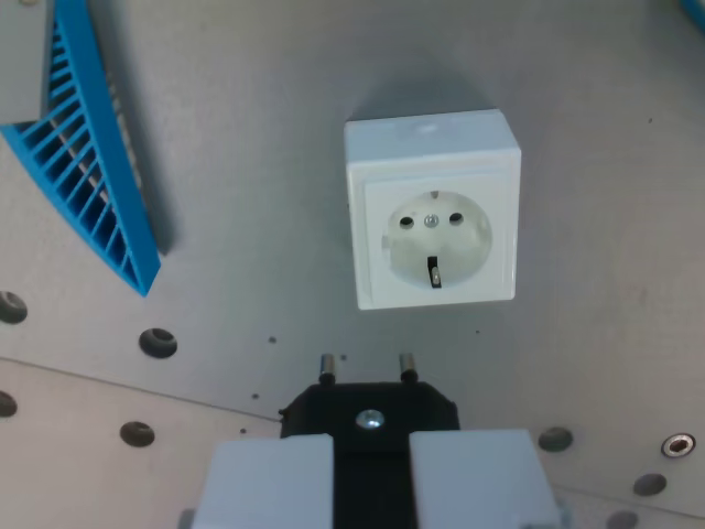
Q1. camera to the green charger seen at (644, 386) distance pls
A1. Not in this picture

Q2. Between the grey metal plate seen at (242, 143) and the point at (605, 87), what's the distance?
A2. Around 147 millimeters

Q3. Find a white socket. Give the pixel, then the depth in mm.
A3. (433, 215), 255 millimeters

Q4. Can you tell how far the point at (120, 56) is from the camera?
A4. Around 260 millimeters

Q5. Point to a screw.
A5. (678, 445)

